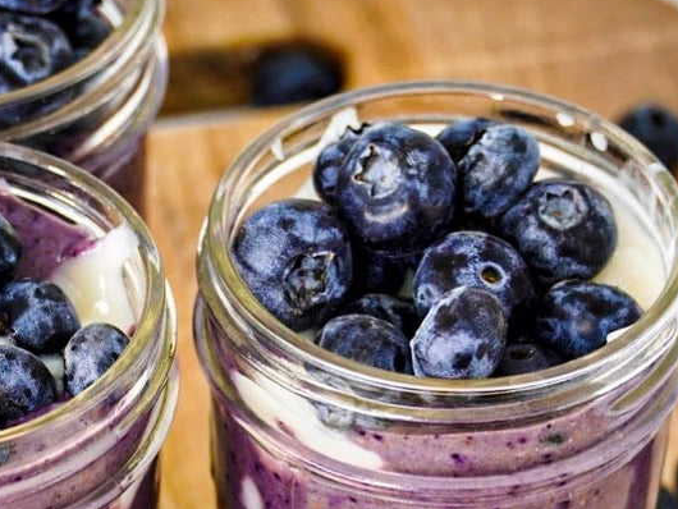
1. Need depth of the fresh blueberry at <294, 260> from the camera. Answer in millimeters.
About 394 mm.
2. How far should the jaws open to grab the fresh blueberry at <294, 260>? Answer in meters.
About 0.018 m.
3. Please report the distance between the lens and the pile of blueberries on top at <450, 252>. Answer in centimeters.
About 39.1 cm.
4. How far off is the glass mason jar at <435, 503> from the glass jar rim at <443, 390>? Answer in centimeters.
About 2.0 cm.
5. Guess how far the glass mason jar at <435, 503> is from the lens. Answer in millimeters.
About 389 mm.
